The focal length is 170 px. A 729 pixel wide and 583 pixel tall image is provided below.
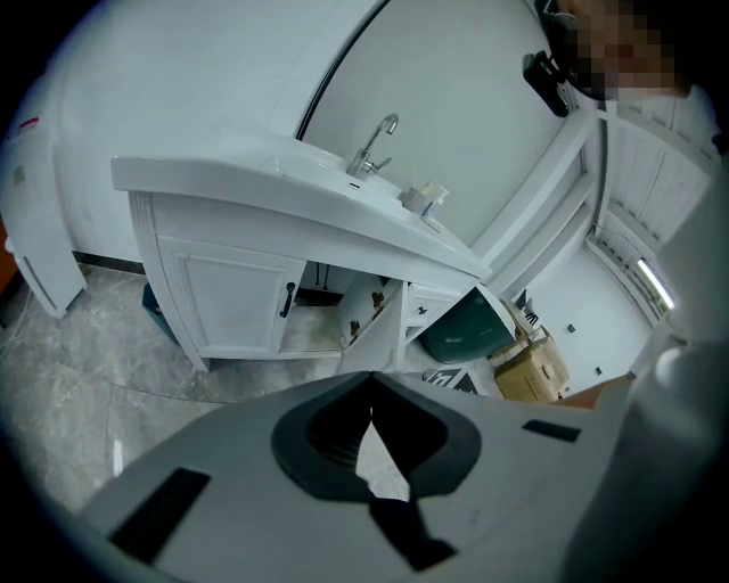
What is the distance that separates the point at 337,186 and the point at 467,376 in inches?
24.31

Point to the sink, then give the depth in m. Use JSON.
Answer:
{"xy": [320, 162], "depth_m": 0.534}

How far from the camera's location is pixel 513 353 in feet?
7.061

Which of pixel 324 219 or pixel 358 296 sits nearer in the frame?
pixel 324 219

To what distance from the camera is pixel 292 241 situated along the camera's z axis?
0.936ft

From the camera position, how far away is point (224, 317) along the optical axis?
0.364 meters

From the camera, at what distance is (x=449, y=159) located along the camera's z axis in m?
0.798

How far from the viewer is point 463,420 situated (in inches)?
1.96

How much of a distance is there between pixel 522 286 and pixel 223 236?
11.343 feet

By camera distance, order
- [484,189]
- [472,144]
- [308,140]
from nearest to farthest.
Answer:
1. [308,140]
2. [472,144]
3. [484,189]

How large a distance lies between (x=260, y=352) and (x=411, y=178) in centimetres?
109.2

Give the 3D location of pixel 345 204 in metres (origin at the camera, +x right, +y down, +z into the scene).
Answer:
(-0.033, -0.129, 0.241)

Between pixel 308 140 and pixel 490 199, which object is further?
pixel 490 199

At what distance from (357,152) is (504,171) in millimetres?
1109

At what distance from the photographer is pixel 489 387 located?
137.4 cm

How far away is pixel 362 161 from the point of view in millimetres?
551

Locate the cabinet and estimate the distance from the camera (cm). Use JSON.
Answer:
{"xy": [221, 298], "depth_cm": 32.3}

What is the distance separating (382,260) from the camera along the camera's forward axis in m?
0.384

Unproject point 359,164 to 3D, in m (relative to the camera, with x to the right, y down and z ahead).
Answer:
(-0.031, -0.469, 0.559)
